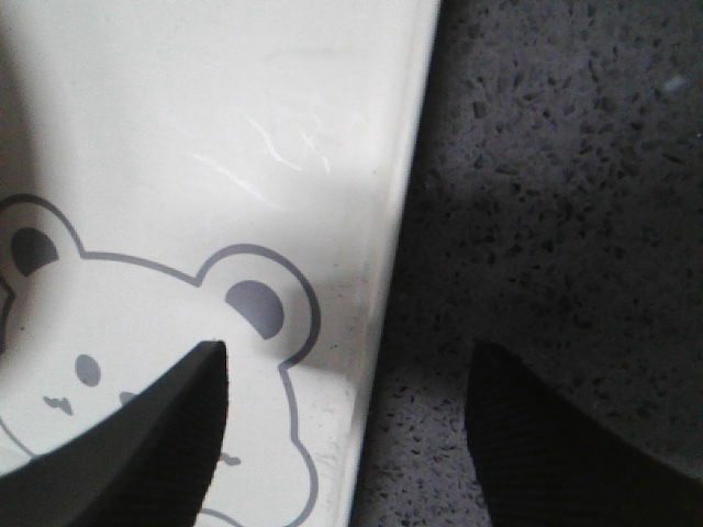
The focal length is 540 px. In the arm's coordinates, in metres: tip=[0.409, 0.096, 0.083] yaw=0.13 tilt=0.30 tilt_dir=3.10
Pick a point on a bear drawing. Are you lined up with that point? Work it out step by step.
Bear drawing: at (166, 331)
Going straight down, the gripper lands at: (367, 355)
Gap right in the image ≈ -0.060 m
Gap up in the image ≈ -0.006 m (measured parallel to the ground, though from here the point appears above the landing spot)
Image right, in the arm's axes = (cos(yaw), sin(yaw)) = (cos(0.13), sin(0.13)) = (0.992, 0.130)
Image up, in the arm's axes = (-sin(yaw), cos(yaw)) = (-0.130, 0.992)
Move = gap right × image right + gap up × image up = -0.060 × (0.992, 0.130) + (-0.006) × (-0.130, 0.992) = (-0.059, -0.014) m
Target = tip + move = (0.409, 0.096) + (-0.059, -0.014) = (0.350, 0.082) m
Length of the move = √((-0.059)² + (-0.014)²) = 0.061 m
Lined up (within 0.02 m)? 0.061 ≥ 0.02, so no
